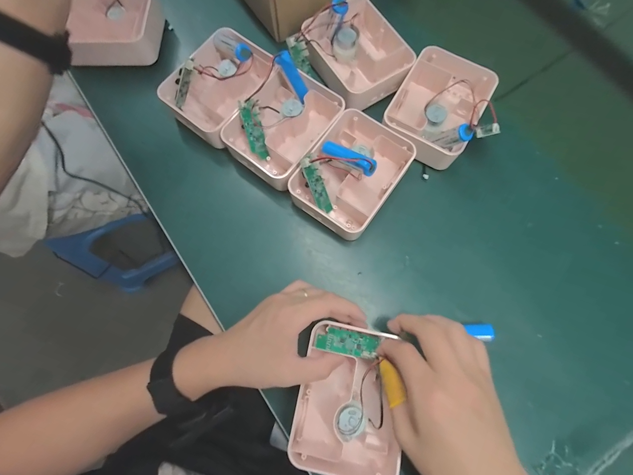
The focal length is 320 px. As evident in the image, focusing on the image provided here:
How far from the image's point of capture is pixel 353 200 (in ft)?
1.253

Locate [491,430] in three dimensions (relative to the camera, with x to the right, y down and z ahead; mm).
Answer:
(121, 134, 221)

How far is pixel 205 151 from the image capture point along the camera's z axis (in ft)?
1.342

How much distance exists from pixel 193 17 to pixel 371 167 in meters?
0.465

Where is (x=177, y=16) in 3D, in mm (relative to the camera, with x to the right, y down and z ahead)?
(-234, -371, 533)

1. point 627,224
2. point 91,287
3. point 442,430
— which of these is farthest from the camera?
point 91,287

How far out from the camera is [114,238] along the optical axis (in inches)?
29.54

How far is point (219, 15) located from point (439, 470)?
70.9 cm

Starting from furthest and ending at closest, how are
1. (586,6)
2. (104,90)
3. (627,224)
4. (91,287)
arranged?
1. (91,287)
2. (586,6)
3. (104,90)
4. (627,224)

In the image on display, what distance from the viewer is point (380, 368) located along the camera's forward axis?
284mm

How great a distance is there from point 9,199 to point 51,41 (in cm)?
34.4

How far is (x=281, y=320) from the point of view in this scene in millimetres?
284

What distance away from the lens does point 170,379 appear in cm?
28.2

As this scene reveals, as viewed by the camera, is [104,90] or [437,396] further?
[104,90]

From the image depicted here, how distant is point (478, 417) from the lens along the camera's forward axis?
22.2 centimetres

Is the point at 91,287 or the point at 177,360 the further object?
the point at 91,287

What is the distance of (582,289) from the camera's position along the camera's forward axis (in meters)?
0.359

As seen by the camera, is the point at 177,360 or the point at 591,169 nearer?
the point at 177,360

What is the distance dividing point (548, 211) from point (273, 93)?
1.196 ft

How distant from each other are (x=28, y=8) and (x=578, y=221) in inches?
22.64

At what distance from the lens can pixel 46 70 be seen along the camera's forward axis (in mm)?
287

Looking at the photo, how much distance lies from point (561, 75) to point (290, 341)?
503 millimetres

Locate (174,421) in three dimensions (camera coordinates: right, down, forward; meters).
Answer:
(-0.135, 0.175, 0.303)
